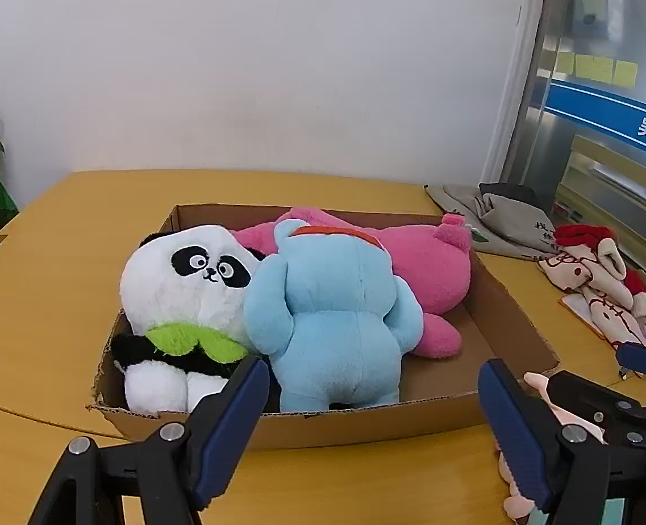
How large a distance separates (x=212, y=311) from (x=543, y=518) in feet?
1.034

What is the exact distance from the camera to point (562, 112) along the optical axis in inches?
29.07

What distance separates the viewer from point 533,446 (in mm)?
61

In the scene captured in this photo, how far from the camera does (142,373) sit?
0.232 m

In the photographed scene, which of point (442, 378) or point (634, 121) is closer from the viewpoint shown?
point (442, 378)

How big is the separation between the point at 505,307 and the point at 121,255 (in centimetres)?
56.6

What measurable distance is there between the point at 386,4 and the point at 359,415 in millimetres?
909

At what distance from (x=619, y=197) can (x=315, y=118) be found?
79.4 centimetres

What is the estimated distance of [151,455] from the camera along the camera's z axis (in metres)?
0.069

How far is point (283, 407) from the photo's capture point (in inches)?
10.73

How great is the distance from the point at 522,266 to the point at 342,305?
0.496m

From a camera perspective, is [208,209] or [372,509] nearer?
[372,509]

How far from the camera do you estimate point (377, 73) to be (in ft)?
2.642

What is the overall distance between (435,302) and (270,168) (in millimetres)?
665

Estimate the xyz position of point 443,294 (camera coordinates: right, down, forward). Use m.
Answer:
(0.141, 0.038, 0.391)

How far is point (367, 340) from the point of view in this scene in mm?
281

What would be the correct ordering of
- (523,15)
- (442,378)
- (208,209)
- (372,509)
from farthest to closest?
(523,15), (208,209), (442,378), (372,509)

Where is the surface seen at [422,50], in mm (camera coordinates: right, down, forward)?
(246, -566, 774)

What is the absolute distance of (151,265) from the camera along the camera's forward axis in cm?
27.6

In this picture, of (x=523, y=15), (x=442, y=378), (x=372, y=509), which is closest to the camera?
(x=372, y=509)

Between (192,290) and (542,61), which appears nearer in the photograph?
(192,290)

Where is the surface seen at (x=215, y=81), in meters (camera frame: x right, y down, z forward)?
(-0.288, -0.456, 0.777)

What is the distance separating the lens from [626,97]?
1.667 feet
